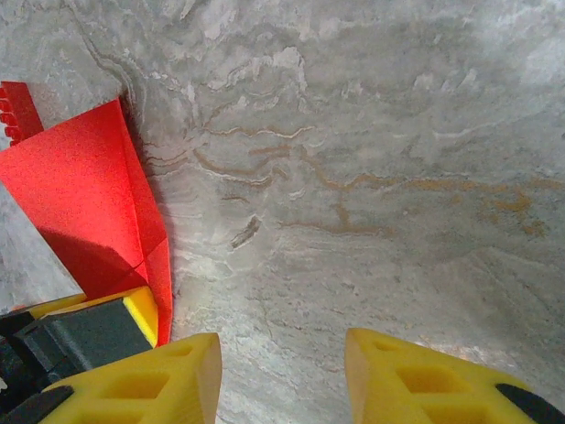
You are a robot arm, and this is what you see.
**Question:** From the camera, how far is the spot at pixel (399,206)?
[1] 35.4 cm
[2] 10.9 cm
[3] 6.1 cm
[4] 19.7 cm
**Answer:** [2] 10.9 cm

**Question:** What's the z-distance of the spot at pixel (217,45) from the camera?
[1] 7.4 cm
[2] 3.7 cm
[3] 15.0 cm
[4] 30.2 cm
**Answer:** [3] 15.0 cm

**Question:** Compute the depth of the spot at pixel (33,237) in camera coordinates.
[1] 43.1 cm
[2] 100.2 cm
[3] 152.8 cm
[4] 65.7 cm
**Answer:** [1] 43.1 cm

